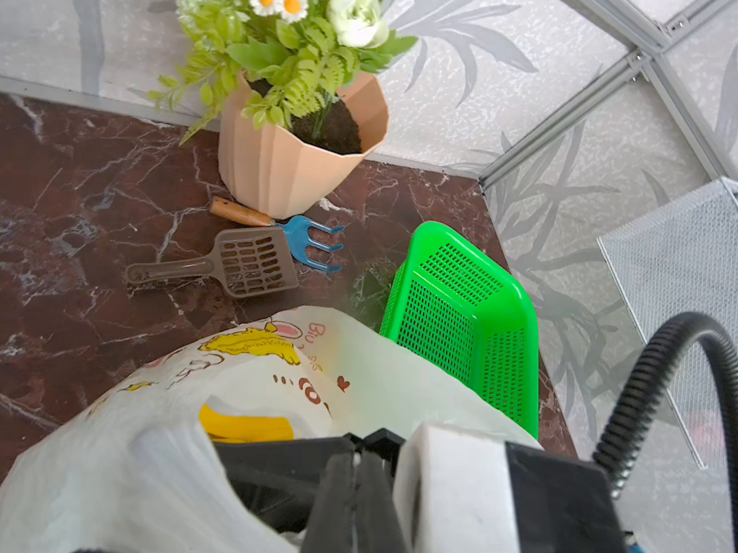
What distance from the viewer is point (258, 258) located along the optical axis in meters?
0.515

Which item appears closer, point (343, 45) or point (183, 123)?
point (343, 45)

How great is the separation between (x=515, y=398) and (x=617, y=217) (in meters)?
0.407

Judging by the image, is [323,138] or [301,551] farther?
[323,138]

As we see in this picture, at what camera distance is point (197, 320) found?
1.468 feet

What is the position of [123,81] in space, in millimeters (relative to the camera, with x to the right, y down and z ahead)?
(-328, -244, 486)

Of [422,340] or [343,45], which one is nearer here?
[343,45]

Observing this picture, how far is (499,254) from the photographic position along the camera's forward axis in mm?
841

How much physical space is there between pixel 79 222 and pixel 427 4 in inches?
19.97

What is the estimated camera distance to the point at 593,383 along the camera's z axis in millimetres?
787

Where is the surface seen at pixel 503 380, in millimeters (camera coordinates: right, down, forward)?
(211, 153, 624)

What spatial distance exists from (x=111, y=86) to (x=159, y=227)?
20.3 centimetres

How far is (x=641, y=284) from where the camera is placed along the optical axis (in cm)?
66.2

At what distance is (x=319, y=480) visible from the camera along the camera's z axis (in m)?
0.141

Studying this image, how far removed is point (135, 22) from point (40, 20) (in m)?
0.095

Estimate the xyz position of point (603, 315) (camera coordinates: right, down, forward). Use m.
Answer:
(0.457, 0.070, 0.769)

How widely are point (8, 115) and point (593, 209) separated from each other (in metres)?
0.932

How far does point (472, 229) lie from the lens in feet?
2.701

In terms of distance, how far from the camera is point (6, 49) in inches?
16.19

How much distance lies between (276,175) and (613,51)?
2.127ft

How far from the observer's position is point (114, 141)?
0.466 m

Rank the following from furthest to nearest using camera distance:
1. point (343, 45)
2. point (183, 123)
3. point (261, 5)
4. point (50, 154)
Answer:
point (183, 123)
point (50, 154)
point (343, 45)
point (261, 5)

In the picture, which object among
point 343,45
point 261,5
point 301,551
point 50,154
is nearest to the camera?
point 301,551
